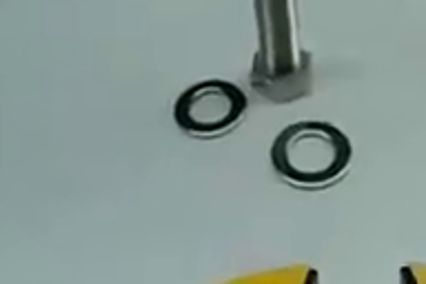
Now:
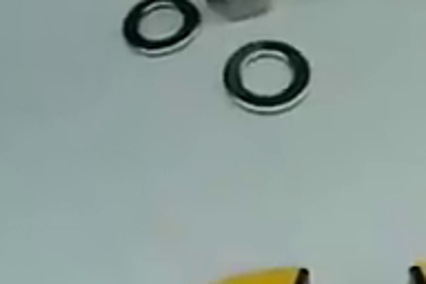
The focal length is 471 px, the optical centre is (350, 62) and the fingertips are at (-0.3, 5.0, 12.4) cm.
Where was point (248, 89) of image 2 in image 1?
[294, 167]
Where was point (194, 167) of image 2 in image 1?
[245, 239]
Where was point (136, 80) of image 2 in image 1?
[187, 161]
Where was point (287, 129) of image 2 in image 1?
[333, 202]
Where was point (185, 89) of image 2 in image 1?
[234, 169]
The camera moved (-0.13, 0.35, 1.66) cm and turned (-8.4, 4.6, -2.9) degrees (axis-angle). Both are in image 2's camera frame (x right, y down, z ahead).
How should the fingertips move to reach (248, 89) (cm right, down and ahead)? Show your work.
In image 1: (294, 167)
Lens distortion: small
Corrected for the turn = (294, 167) rotated by (8.4, -4.6, 2.9) degrees = (253, 93)
Shift in x = 253 - 248 = 5 px, too small to triangulate
Depth ≈ 19.4 cm
Right of the camera = (x - centre x) * depth / focal length = (248 - 350) * 19.4 / 471 = -4.2 cm
Down from the camera = (y - centre y) * depth / focal length = (89 - 62) * 19.4 / 471 = 1.1 cm
From the fingertips = (right, down, depth) - fingertips = (-4.2, 1.1, 19.4) - (-0.3, 5.0, 12.4) = (-3.9, -3.9, 7.0) cm
Between the fingers? no
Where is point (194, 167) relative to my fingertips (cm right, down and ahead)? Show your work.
In image 1: (245, 239)
Lens distortion: too large to triangulate
Depth ≈ 17.0 cm
Right of the camera ≈ -6.0 cm
Down from the camera ≈ 4.0 cm
From the fingertips = (right, down, depth) - fingertips = (-6.0, 4.0, 17.0) - (-0.3, 5.0, 12.4) = (-5.7, -1.0, 4.6) cm
Between the fingers? no
